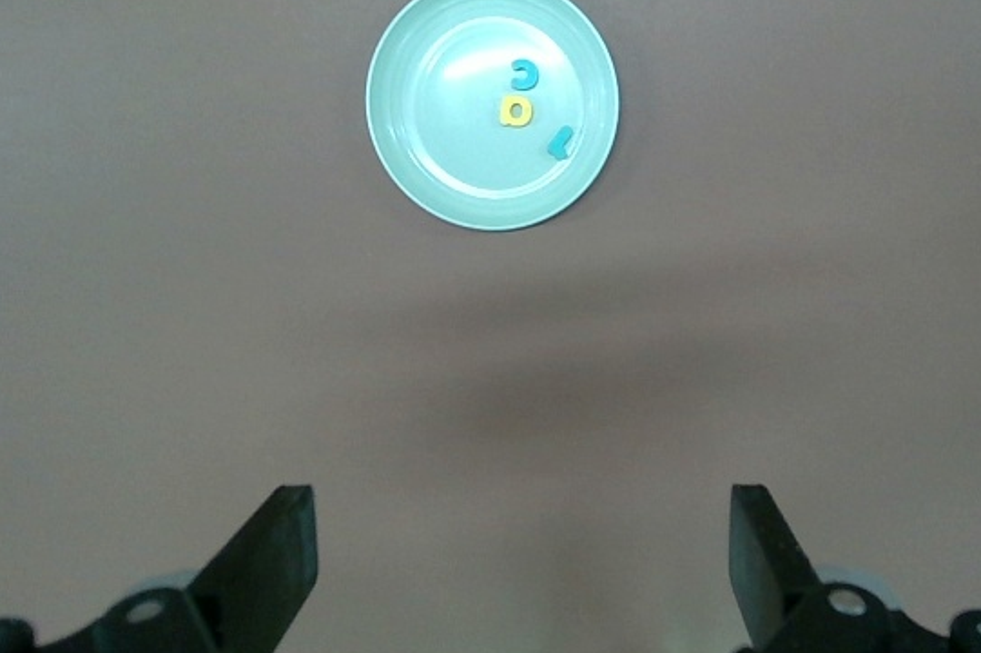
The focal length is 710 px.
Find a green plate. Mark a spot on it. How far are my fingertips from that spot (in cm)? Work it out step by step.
Where the fingertips would meet: at (525, 500), depth ≈ 16.4 cm
Green plate: at (419, 155), depth ≈ 56.6 cm
Ahead = object depth − fingertip depth = 56.6 − 16.4 = 40.2 cm
Right of the fingertips ≈ -11.0 cm
Down from the fingertips ≈ -12.6 cm
Straight-line distance = √(ahead² + right² + down²) = √(40.2² + (-11.0)² + (-12.6)²) = 43.5 cm
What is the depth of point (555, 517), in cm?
62.7
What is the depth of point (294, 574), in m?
0.139
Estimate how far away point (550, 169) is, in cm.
57.2
